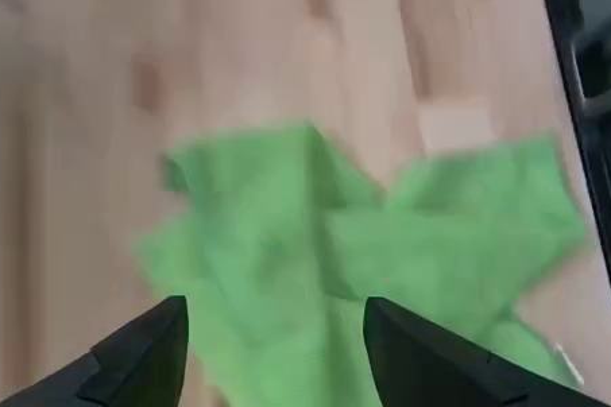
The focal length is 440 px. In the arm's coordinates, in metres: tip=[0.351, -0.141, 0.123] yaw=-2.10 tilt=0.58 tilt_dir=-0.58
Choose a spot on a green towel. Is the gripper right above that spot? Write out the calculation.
Green towel: pixel (290, 244)
Where the gripper would land: (256, 332)
Error right in the picture ≈ 0.019 m
Error up in the picture ≈ 0.046 m
Picture right, in the arm's axes = (cos(yaw), sin(yaw)) = (cos(-2.10), sin(-2.10)) = (-0.505, -0.863)
Picture up, in the arm's axes = (-sin(yaw), cos(yaw)) = (0.863, -0.505)
Move = error right × picture right + error up × picture up = 0.019 × (-0.505, -0.863) + 0.046 × (0.863, -0.505) = (0.030, -0.040) m
Target = tip + move = (0.351, -0.141) + (0.030, -0.040) = (0.381, -0.181) m
Length of the move = √(0.030² + (-0.040)²) = 0.050 m
Lined up (within 0.02 m)? 0.050 ≥ 0.02, so no
